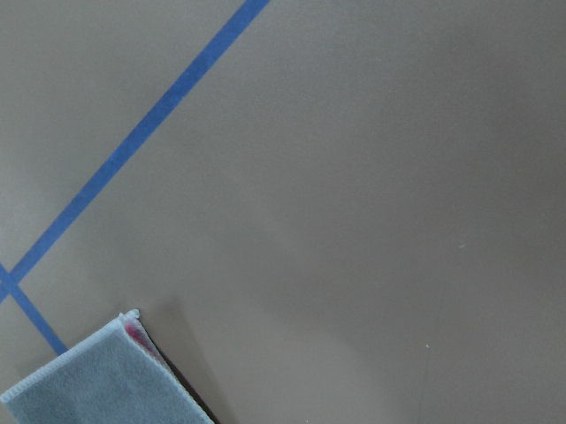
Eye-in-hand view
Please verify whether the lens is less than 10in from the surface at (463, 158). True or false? True
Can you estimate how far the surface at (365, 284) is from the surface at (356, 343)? Best guess: 1.3in.
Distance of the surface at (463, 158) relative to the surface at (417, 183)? About 1.0in.
